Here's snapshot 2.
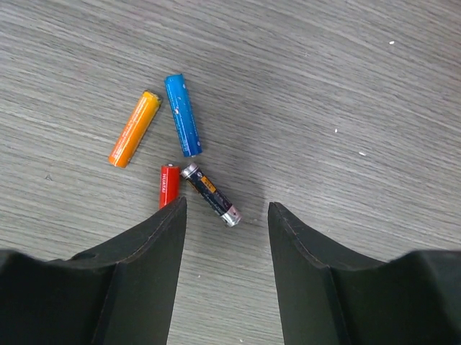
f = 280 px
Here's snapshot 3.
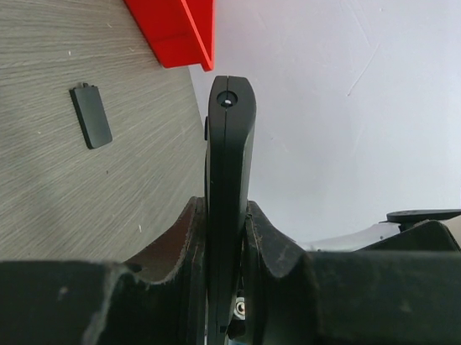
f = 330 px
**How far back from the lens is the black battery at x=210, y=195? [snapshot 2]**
15.5 centimeters

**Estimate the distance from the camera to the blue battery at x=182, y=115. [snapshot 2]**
14.6 centimeters

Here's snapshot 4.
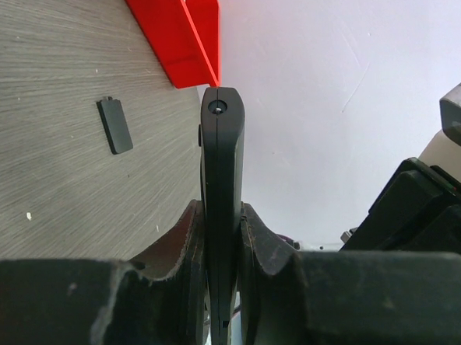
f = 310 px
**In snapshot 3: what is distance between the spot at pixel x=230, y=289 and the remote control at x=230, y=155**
5.7 centimeters

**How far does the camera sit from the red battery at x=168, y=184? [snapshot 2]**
15.1 centimeters

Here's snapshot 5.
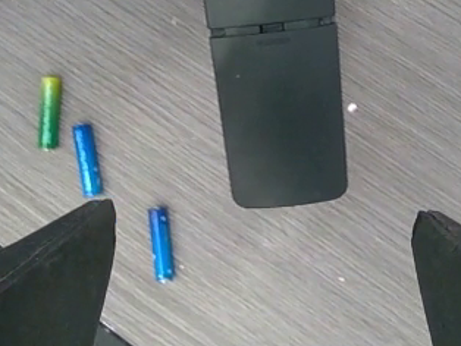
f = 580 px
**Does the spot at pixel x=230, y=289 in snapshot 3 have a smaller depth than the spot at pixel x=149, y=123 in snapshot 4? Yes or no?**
yes

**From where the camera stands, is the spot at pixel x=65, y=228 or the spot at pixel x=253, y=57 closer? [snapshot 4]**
the spot at pixel x=65, y=228

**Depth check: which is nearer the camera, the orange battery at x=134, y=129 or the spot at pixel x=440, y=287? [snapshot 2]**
the spot at pixel x=440, y=287

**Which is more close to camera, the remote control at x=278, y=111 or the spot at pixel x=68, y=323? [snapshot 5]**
the spot at pixel x=68, y=323

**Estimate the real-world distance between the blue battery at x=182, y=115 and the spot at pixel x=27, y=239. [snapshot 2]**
11.4 centimeters

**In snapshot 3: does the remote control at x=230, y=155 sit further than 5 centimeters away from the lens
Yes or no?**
yes

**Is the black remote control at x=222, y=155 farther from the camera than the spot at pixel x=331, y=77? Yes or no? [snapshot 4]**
no

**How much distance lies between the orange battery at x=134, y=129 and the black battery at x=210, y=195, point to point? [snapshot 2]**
5.3 centimeters

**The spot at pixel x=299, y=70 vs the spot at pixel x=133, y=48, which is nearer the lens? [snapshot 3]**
the spot at pixel x=133, y=48

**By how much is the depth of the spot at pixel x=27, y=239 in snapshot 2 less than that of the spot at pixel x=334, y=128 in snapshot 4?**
55.4 centimeters

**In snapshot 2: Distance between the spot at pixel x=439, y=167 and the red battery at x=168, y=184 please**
16.3 centimeters

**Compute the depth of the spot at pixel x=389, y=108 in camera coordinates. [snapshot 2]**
16.3 centimeters

